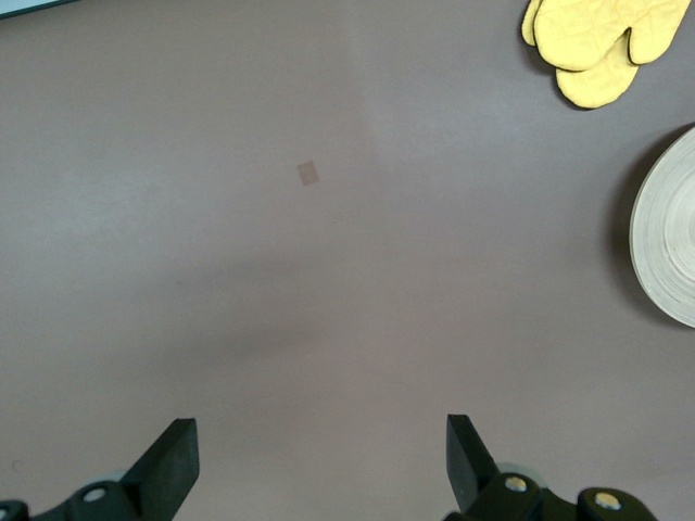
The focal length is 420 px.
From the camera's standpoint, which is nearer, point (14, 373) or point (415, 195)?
point (415, 195)

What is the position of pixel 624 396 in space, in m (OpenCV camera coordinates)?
(0.418, 0.201, 0.636)

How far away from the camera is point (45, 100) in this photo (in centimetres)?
57.6

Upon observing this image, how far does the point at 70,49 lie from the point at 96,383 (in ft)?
1.605

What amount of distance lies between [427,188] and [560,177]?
18.3cm

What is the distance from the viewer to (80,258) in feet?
2.034

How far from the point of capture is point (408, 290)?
61.3cm

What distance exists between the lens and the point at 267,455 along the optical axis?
67.7cm

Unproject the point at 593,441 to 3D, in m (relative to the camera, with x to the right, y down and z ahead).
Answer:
(0.380, 0.276, 0.653)

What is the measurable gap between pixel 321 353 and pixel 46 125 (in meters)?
0.507

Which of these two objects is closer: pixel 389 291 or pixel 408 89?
pixel 408 89

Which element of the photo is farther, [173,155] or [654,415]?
[654,415]

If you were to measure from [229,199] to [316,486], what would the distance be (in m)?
0.480

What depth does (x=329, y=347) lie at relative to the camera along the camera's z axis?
0.635 meters

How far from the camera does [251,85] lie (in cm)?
56.4

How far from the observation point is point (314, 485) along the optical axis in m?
0.685

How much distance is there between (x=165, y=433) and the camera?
5.37 inches

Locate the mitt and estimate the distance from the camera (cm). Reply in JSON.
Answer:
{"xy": [598, 42], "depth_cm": 51.2}
